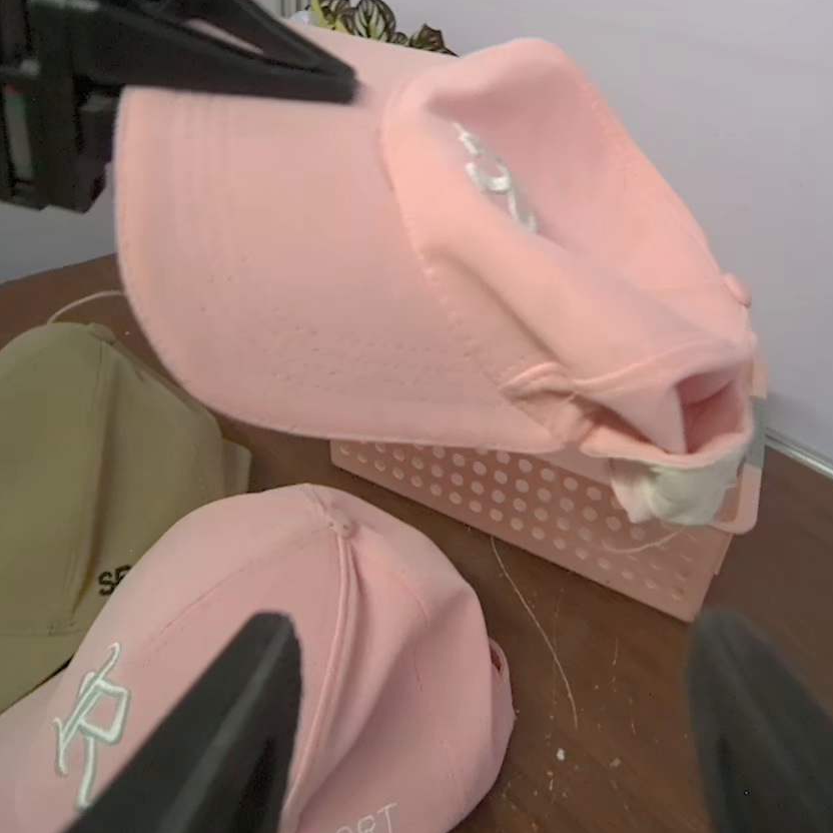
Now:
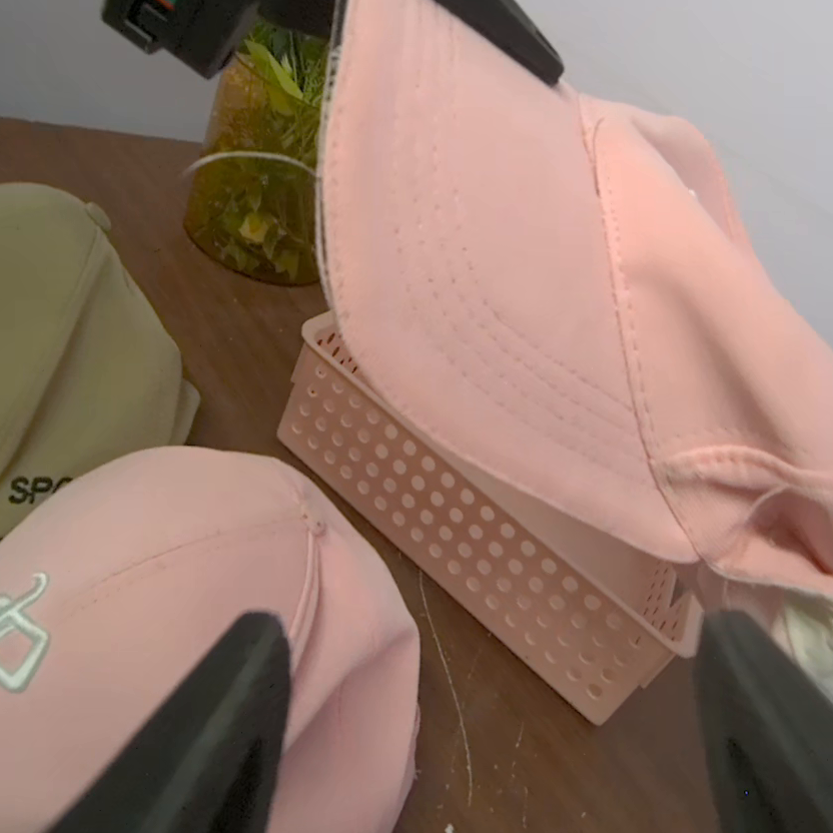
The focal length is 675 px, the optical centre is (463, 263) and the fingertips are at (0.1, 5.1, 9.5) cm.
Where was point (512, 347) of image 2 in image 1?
[335, 350]
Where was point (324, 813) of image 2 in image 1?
[425, 770]
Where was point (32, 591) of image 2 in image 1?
[110, 659]
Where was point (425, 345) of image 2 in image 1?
[259, 376]
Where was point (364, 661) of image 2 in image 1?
[420, 630]
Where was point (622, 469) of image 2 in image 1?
[475, 400]
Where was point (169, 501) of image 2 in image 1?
[207, 549]
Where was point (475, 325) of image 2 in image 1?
[296, 347]
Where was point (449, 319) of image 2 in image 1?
[271, 352]
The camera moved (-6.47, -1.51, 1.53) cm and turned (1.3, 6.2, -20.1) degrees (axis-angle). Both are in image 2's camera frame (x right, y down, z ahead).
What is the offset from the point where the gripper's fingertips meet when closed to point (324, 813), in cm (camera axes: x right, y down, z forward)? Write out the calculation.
In image 1: (425, 770)
Lens distortion: small, but non-square pixels can throw off triangulation
Depth by eye ≈ 26.4 cm
Right of the camera ≈ -5.5 cm
Down from the camera ≈ 20.2 cm
Offset = (right, down, depth) − fingertips = (-5.5, 20.2, 26.4) − (0.1, 5.1, 9.5) = (-5.6, 15.1, 16.9) cm
Would closing now pinch that exact spot? no
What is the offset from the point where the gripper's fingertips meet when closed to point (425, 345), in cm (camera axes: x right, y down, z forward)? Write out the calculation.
In image 1: (259, 376)
Lens distortion: small
With the camera's turn undone = (259, 376) rotated by (-1.3, -6.2, 20.1) degrees = (146, 303)
Shift in x = 146 − 425 = -279 px
Pixels from centre = 146 − 463 = -317 px
Depth = (focal length × move right − pixels from centre × move ahead) ÷ shift = (675 × (-6.47) − (-317) × 1.53) ÷ (-279) = (-4367.25 − (-485.01)) ÷ (-279) = -3882.24 ÷ (-279) = 13.9 cm
Right of the camera = (x − centre x) × depth ÷ focal length = (425 − 463) × 13.9 ÷ 675 = -0.8 cm
Down from the camera = (y − centre y) × depth ÷ focal length = (345 − 263) × 13.9 ÷ 675 = 1.7 cm
Offset = (right, down, depth) − fingertips = (-0.8, 1.7, 13.9) − (0.1, 5.1, 9.5) = (-0.9, -3.4, 4.4) cm
Would closing now pinch that exact spot? no
